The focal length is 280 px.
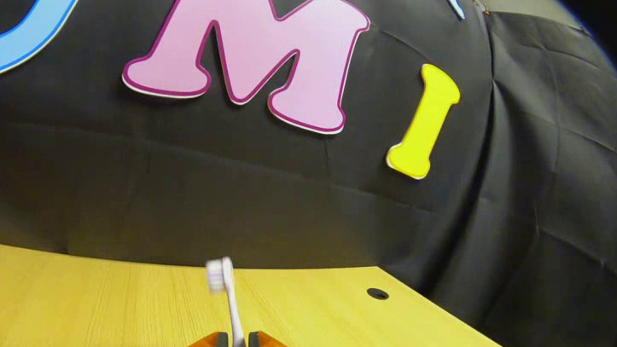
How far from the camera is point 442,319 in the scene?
45.2cm

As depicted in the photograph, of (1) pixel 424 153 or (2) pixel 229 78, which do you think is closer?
(2) pixel 229 78

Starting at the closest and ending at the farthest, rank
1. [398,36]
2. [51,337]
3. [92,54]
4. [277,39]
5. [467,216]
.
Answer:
[51,337] < [92,54] < [277,39] < [398,36] < [467,216]

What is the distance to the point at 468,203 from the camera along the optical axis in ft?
2.634

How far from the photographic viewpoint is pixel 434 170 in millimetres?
661

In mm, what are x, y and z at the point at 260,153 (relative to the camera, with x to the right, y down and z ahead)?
(-72, -35, 413)

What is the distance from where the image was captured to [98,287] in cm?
26.7

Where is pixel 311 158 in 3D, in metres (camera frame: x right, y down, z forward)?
(0.005, -0.030, 0.461)

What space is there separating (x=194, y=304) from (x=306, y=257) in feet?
0.880

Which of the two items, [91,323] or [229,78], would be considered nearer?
[91,323]

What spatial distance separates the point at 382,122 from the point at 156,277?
20.44 inches

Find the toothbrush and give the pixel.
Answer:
[231,309]

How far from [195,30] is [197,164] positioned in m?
0.225

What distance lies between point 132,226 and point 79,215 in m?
0.088

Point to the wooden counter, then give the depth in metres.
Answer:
(59, 327), 0.160 metres

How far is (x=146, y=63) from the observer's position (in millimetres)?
285

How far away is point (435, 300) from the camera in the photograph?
30.47 inches

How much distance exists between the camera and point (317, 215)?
505 mm

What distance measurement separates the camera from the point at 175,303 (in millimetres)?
308
